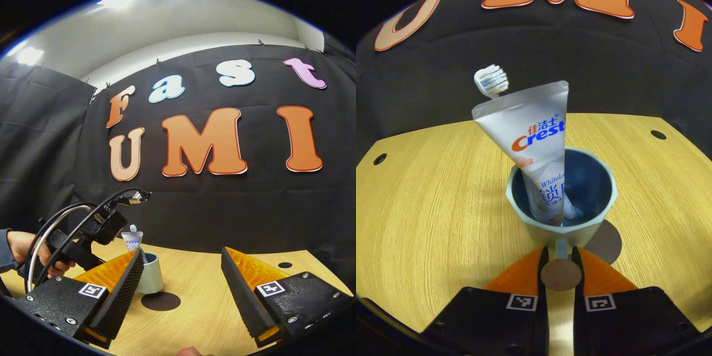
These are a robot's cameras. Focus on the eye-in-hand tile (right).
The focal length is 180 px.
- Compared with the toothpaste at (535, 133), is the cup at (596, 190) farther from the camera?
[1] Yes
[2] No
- [1]
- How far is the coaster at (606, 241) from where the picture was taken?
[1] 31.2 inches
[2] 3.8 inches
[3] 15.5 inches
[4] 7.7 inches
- [4]
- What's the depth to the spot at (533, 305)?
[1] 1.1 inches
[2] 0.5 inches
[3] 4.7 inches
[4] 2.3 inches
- [4]
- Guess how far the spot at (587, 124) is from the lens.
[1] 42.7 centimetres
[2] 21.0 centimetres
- [1]
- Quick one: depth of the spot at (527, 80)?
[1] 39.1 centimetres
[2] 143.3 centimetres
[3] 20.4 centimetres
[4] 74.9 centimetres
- [1]
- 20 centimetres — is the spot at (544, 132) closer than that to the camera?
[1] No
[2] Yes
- [2]
